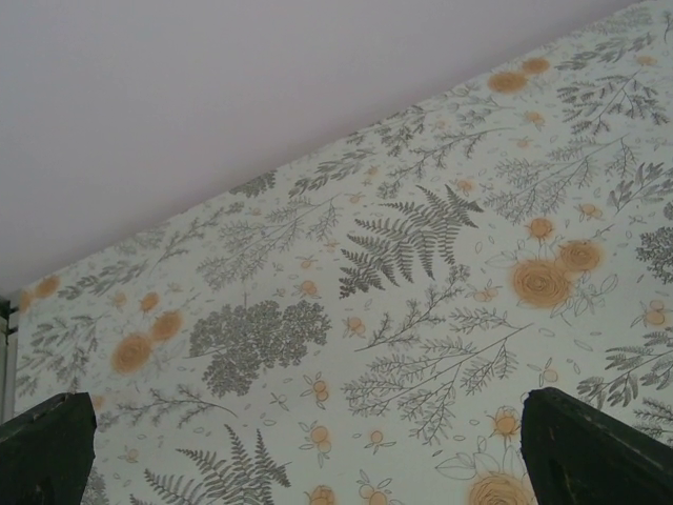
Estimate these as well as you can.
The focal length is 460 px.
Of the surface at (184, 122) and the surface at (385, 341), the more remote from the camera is the surface at (184, 122).
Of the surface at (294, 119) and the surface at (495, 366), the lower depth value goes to the surface at (495, 366).
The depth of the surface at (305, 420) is 0.349m.
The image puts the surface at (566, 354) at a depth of 0.345m.
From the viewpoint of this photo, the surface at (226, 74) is 0.430m away.
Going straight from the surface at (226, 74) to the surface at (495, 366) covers 0.350m.
